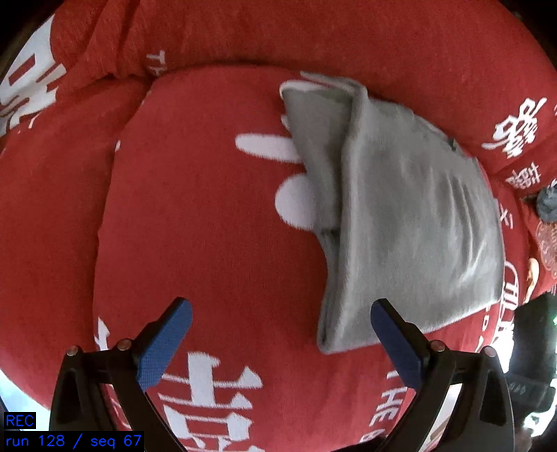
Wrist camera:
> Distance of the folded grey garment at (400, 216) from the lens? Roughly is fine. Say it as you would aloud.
one hundred seventy-eight millimetres
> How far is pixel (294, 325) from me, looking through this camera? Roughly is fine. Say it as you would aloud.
one hundred fifty-eight millimetres
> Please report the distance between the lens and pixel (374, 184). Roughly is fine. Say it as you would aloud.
one hundred seventy-five millimetres
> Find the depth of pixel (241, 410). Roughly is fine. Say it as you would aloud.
one hundred thirty-eight millimetres
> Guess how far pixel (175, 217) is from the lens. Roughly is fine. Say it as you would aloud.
one hundred fifty-six millimetres
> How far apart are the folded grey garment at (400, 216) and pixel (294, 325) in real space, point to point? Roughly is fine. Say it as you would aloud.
one hundred thirty-seven millimetres
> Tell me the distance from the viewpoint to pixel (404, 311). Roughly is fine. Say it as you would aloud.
one hundred seventy-two millimetres
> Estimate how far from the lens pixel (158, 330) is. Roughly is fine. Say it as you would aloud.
seventy-four millimetres
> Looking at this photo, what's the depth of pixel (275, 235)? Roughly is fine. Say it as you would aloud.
one hundred sixty-six millimetres
